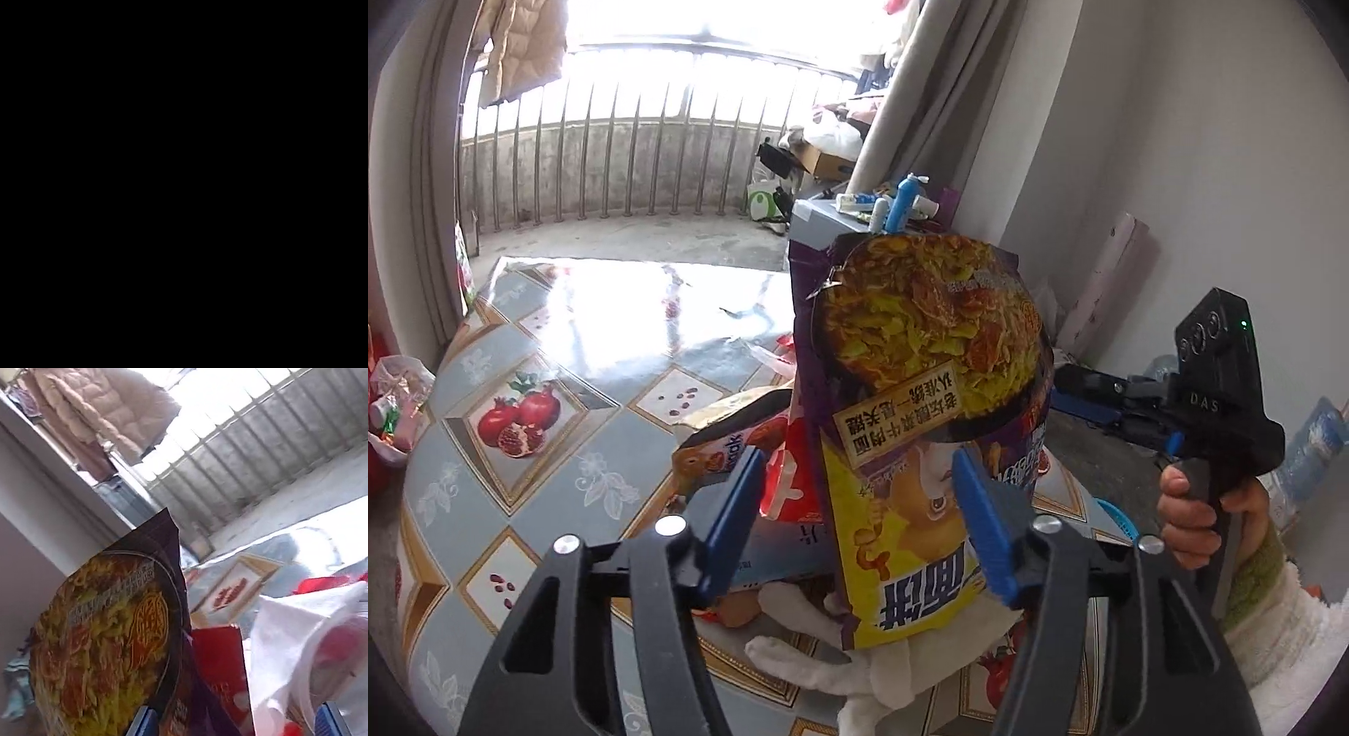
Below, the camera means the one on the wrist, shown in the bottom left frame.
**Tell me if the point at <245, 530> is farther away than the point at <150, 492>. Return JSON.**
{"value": false}

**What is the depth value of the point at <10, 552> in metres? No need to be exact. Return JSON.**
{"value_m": 1.3}

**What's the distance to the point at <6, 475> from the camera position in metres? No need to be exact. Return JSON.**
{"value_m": 1.3}

